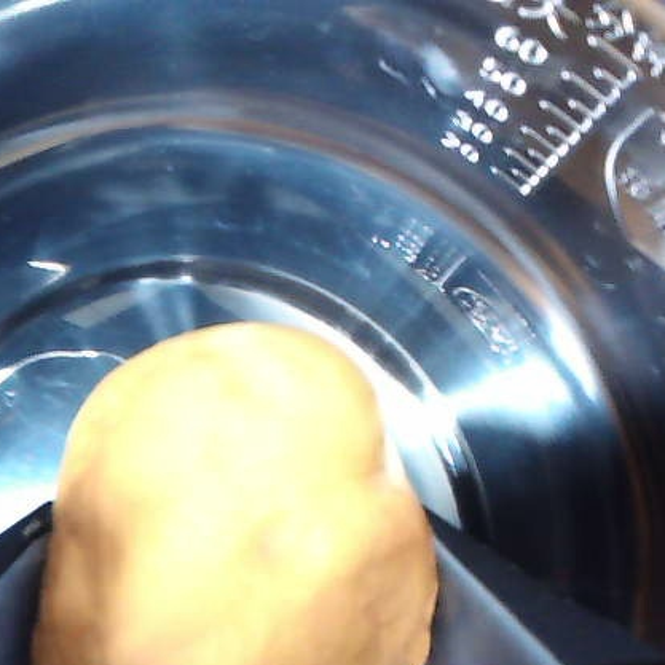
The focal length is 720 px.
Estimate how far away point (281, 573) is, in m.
0.086
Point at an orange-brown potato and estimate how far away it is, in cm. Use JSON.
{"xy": [227, 479], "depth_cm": 9.0}
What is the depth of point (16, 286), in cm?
15.2
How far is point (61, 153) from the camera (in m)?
0.130
